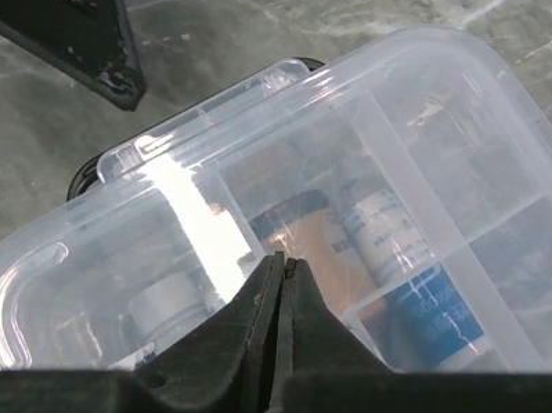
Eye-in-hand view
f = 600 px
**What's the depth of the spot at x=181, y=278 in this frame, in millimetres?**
163 millimetres

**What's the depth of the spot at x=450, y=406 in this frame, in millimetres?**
32 millimetres

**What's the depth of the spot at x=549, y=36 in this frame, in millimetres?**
317 millimetres

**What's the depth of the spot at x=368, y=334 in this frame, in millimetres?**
151 millimetres

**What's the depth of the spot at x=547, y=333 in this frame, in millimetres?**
155 millimetres

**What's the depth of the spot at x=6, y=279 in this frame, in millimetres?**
161 millimetres

